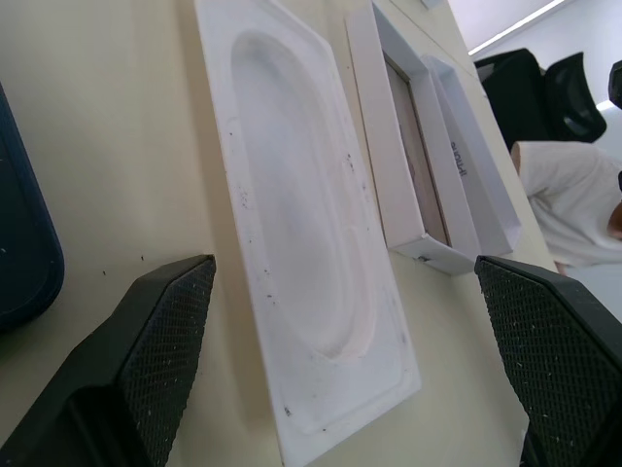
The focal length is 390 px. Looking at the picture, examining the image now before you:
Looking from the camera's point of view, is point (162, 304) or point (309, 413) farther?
point (309, 413)

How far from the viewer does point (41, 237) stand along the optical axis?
74mm

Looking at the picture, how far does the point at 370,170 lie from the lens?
217 millimetres

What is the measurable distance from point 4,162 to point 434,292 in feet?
0.714

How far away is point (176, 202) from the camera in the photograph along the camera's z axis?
4.21 inches

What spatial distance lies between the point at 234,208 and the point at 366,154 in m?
0.130

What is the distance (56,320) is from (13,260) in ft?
0.048

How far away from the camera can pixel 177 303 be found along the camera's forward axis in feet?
0.245

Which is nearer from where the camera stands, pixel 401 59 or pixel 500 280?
pixel 500 280

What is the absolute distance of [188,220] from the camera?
10.8 cm

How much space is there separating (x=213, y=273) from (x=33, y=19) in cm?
7.7

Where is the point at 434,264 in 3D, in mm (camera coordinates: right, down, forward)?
(76, 18, 238)

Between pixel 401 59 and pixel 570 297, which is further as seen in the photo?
pixel 401 59

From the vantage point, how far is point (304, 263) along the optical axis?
13.9 cm

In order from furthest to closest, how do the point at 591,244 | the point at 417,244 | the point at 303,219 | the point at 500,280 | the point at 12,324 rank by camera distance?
the point at 591,244 > the point at 417,244 > the point at 303,219 > the point at 500,280 > the point at 12,324

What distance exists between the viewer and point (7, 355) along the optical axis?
2.71 inches

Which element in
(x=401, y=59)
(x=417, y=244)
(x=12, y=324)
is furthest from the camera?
(x=401, y=59)

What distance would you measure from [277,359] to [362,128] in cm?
16.2

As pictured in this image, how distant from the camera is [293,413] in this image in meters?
0.099

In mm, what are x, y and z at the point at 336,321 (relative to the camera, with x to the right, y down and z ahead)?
(9, 32, 143)

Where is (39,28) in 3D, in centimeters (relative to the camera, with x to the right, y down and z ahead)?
(-6.7, -5.1, 9.3)

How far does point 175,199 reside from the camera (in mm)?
107

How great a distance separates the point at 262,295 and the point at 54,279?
1.89 inches
